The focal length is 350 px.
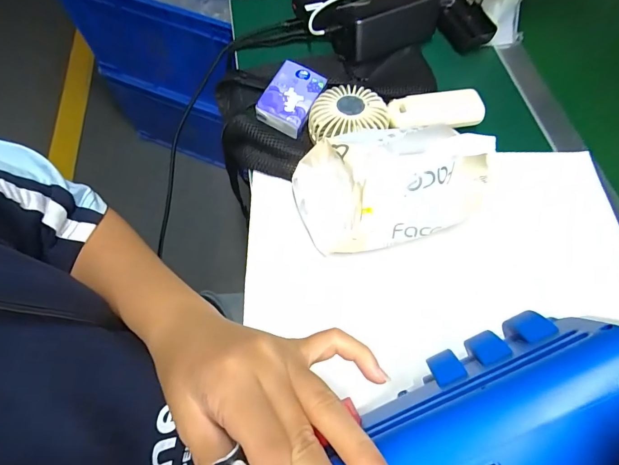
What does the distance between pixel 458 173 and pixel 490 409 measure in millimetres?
204

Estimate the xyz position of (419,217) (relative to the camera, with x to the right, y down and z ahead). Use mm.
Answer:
(96, -13, 306)

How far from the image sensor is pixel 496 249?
14.89 inches

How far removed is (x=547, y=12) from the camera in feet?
2.643

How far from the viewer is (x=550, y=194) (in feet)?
1.288

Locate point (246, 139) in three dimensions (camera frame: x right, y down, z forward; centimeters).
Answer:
(-6.9, -10.2, 38.7)

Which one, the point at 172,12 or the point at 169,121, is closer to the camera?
the point at 172,12

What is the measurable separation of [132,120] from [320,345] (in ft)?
4.446

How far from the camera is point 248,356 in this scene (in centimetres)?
16.0

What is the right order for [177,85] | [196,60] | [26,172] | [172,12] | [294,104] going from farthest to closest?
1. [177,85]
2. [196,60]
3. [172,12]
4. [294,104]
5. [26,172]

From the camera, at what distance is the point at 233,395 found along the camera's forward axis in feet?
0.482

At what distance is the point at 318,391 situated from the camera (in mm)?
160

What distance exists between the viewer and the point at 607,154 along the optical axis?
3.345 ft

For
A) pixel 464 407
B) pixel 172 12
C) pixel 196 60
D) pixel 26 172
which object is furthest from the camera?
pixel 196 60

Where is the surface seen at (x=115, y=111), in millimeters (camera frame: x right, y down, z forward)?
(-702, -441, 1289)

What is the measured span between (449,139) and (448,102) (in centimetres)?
16.8

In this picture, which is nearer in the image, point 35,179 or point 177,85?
point 35,179

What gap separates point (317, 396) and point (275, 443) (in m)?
0.027

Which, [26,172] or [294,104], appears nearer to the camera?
[26,172]

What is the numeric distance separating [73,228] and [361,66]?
382 millimetres

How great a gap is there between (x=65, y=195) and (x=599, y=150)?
4.238 feet

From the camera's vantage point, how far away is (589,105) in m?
0.970

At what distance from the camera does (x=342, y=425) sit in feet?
0.486
